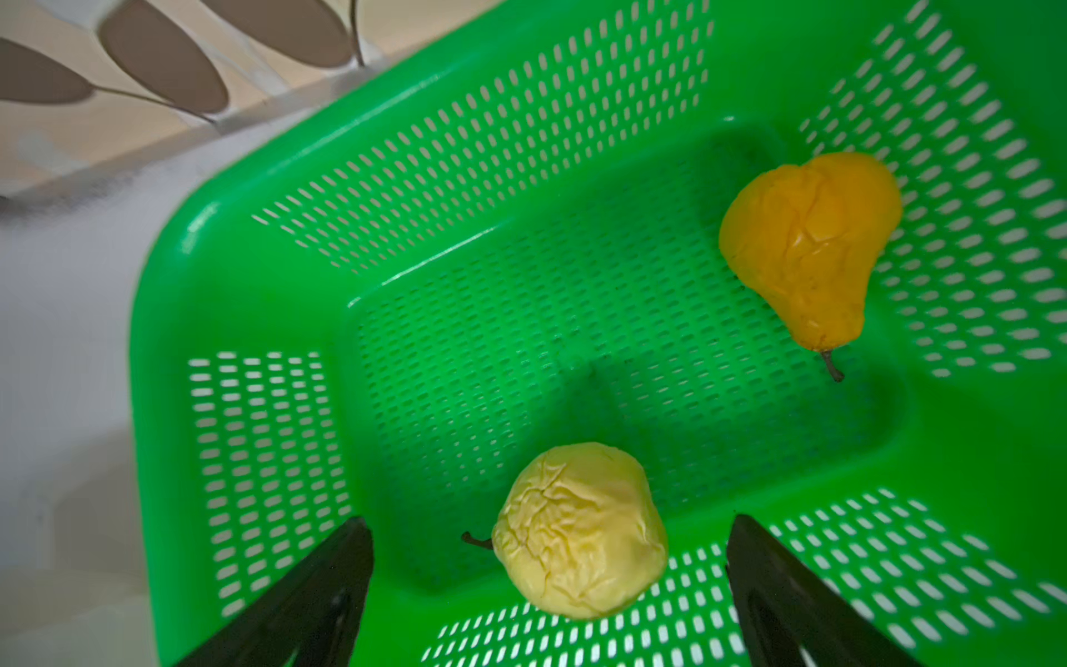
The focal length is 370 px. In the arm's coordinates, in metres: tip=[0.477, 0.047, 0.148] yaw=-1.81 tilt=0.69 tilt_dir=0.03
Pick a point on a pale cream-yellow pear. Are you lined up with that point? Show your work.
Pale cream-yellow pear: at (578, 531)
Spot straight below the gripper: (577, 487)
Gap right in the image ≈ 0.001 m
Gap up in the image ≈ -0.015 m
Image right, in the arm's axes = (cos(yaw), sin(yaw)) = (cos(-1.81), sin(-1.81)) = (-0.237, -0.972)
Image up, in the arm's axes = (-sin(yaw), cos(yaw)) = (0.972, -0.237)
Move = gap right × image right + gap up × image up = 0.001 × (-0.237, -0.972) + (-0.015) × (0.972, -0.237) = (-0.015, 0.003) m
Goal = tip + move = (0.477, 0.047) + (-0.015, 0.003) = (0.462, 0.050) m
Distance to move = √((-0.015)² + 0.003²) = 0.015 m
Lined up (within 0.02 m)? 0.015 < 0.02, so yes
